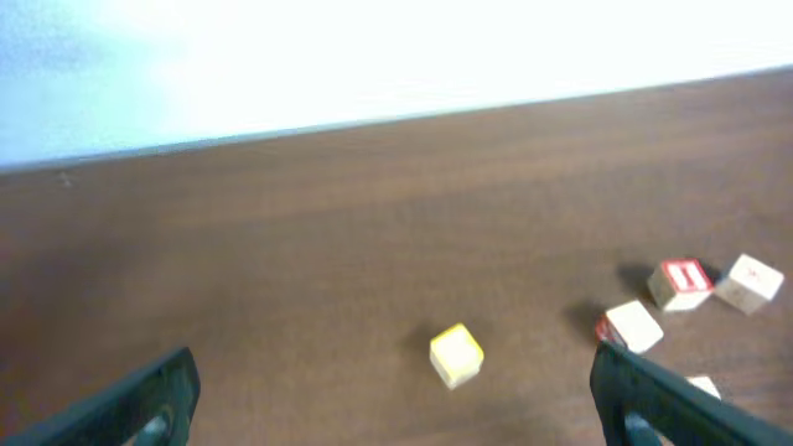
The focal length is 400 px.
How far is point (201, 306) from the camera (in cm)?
37.1
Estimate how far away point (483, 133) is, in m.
0.510
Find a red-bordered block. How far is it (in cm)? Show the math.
Position in the image: (682, 286)
Opposite edges: (680, 259), (680, 310)
Span in the image = 310 − 259 = 51 px
Actual span ≈ 4.3 cm
Distance = focal length × actual span / span in the image = 400 × 4.3 / 51 = 33.7 cm
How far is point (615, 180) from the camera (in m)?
0.444
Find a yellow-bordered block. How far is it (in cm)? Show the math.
Position in the image: (455, 351)
Opposite edges: (437, 368), (476, 342)
Span in the image = √((476 − 437)² + (368 − 342)²) = 47 px
Actual span ≈ 3.5 cm
Distance = focal length × actual span / span in the image = 400 × 3.5 / 47 = 29.8 cm
